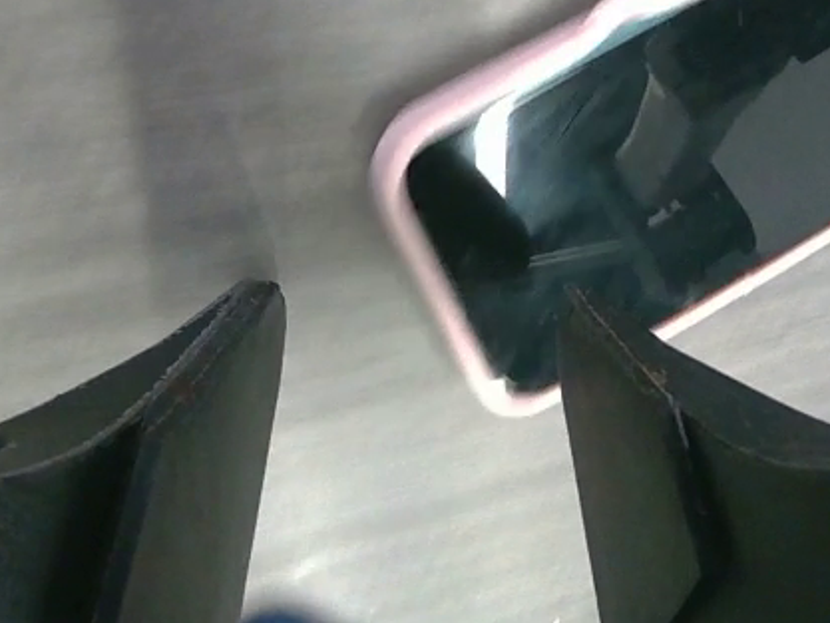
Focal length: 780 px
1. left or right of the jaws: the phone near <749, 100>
Right
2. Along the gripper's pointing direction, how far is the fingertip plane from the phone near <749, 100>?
4 cm
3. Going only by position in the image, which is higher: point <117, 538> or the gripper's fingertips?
The gripper's fingertips
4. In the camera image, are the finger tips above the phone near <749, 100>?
No
